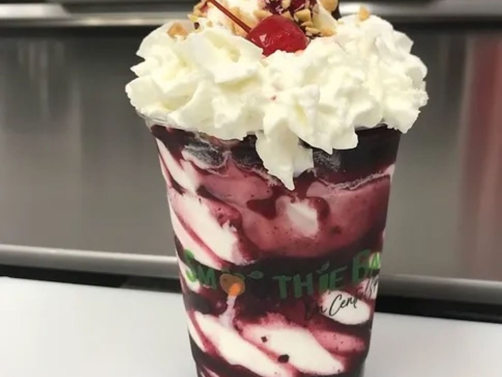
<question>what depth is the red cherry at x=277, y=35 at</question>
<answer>About 45.5 centimeters</answer>
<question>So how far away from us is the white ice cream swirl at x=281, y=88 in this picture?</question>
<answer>About 43.6 centimeters</answer>
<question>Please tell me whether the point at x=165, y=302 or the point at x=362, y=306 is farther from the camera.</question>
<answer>The point at x=165, y=302</answer>
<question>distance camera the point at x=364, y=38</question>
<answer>About 47.7 centimeters</answer>
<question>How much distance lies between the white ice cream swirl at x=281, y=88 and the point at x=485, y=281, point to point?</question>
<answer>About 21.0 centimeters</answer>
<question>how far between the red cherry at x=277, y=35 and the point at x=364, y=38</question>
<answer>About 4.0 centimeters</answer>
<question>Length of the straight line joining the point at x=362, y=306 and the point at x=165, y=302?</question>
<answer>About 13.1 centimeters</answer>
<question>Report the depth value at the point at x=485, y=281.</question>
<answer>About 60.1 centimeters</answer>
